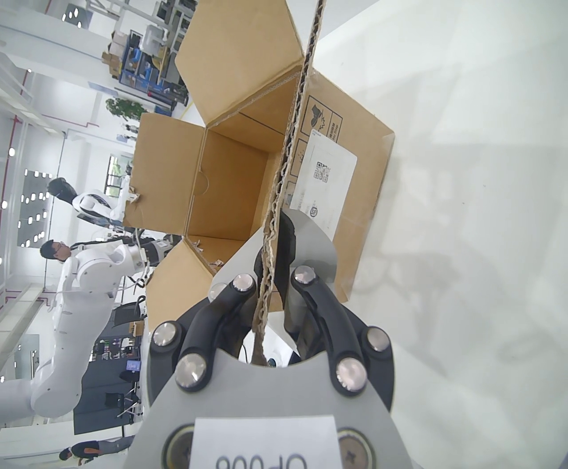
The camera sees the spot at pixel <66, 14> at a depth of three hundred eighty centimetres.
The spot at pixel <129, 395> lies at roughly three hundred eighty-seven centimetres from the camera.
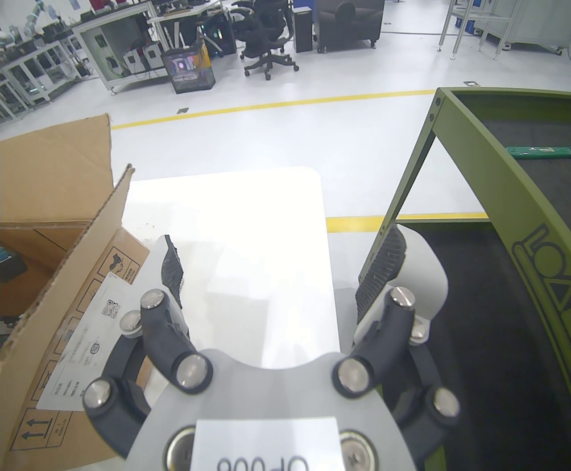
The camera sees the spot at pixel <415, 217> at a depth of one hundred nine centimetres.
The spot at pixel <445, 167> lies at roughly one hundred twenty-eight centimetres from the camera.
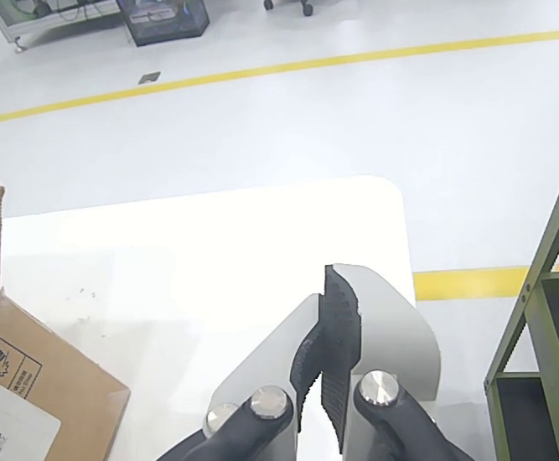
The camera sees the spot at pixel <494, 276> at a depth of one hundred five centimetres.
The spot at pixel <417, 21> lies at roughly two hundred thirty-three centimetres from the camera.
